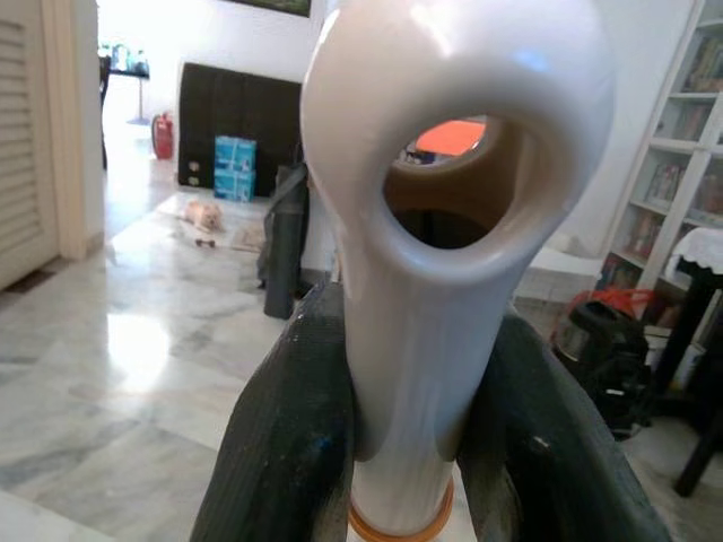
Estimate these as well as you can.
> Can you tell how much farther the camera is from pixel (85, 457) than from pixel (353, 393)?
98.1 centimeters.
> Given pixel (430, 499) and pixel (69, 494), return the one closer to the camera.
Pixel (430, 499).
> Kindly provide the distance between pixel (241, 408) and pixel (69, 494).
118.2 centimeters.
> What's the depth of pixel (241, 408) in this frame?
6.5 centimeters.
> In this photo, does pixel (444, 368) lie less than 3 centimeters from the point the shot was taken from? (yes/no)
No.
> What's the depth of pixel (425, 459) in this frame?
7.5 centimeters.
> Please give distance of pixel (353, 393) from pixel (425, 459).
1.9 centimeters.
